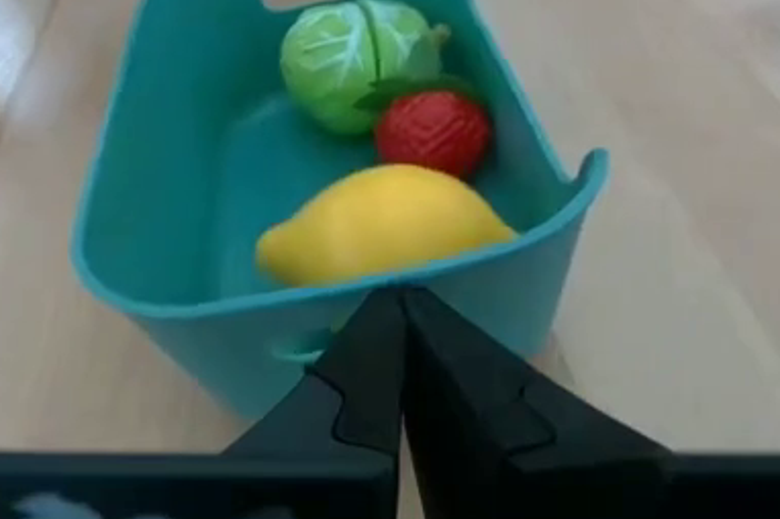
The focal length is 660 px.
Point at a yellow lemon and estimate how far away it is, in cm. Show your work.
Pixel: (399, 217)
Endpoints: (257, 251), (477, 196)
Span in the image = √((477 − 257)² + (251 − 196)²) = 227 px
Actual span ≈ 5.4 cm
Distance = focal length × actual span / span in the image = 660 × 5.4 / 227 = 15.7 cm
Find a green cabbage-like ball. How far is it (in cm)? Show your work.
Pixel: (362, 43)
Endpoints: (298, 100), (414, 10)
Span in the image = √((414 − 298)² + (100 − 10)²) = 147 px
Actual span ≈ 4.7 cm
Distance = focal length × actual span / span in the image = 660 × 4.7 / 147 = 21.1 cm
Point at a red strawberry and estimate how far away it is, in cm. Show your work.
Pixel: (435, 127)
Endpoints: (380, 119), (488, 140)
Span in the image = √((488 − 380)² + (140 − 119)²) = 110 px
Actual span ≈ 3.2 cm
Distance = focal length × actual span / span in the image = 660 × 3.2 / 110 = 19.2 cm
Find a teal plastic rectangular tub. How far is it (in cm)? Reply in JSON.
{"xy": [213, 160], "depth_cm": 22.9}
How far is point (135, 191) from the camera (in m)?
0.169
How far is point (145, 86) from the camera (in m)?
0.192
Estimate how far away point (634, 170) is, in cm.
20.0
